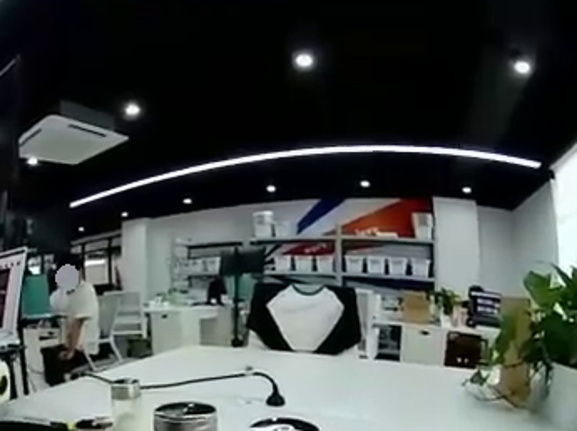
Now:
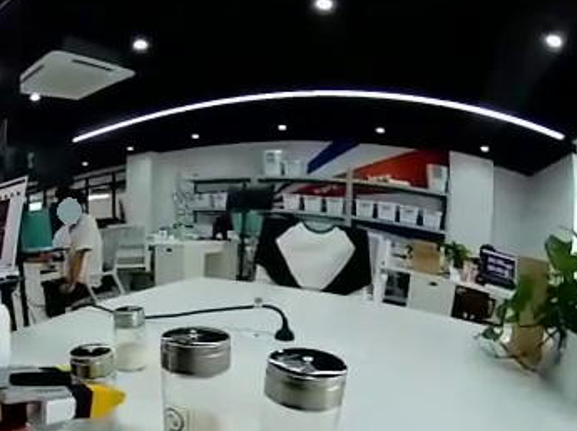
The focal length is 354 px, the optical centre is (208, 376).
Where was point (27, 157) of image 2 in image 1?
[26, 223]
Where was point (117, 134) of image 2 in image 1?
[112, 199]
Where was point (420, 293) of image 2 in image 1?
[412, 343]
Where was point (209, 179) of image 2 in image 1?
[202, 244]
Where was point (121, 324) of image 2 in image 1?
[118, 396]
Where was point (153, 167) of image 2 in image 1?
[147, 233]
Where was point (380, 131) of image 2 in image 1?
[365, 184]
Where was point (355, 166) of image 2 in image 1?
[343, 222]
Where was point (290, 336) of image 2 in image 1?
[280, 401]
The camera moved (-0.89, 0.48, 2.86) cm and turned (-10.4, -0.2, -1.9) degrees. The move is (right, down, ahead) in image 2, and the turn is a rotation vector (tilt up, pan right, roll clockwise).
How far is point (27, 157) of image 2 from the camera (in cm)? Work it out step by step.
Match in image 1: (26, 223)
Lens distortion: too large to triangulate
Depth by eye ≈ 158.9 cm
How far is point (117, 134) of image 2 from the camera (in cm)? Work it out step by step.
Match in image 1: (112, 199)
Lens distortion: too large to triangulate
Depth by eye ≈ 499.8 cm
